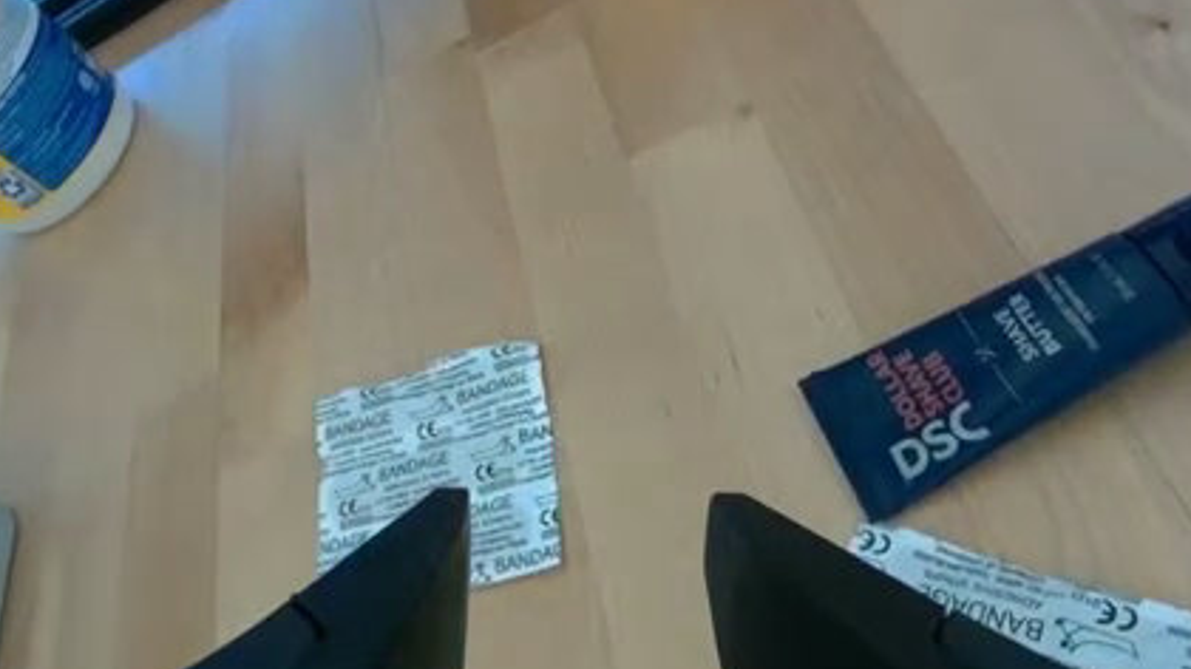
Which direction, right or left, gets the blue label over to the silvery square packet?
right
in the photo, does the silvery square packet have to go down or up to get to the dark blue tube?
up
To put the silvery square packet where the dark blue tube is, should it go right or left in the photo?
right
Is the dark blue tube a place that the blue label reaches by moving closer to the camera or farther from the camera?
closer
How does the blue label compare with the silvery square packet in distance from the camera? Answer farther or closer.
farther
The dark blue tube stays where it is. Does the blue label need to move up or down in the image to get there?
down
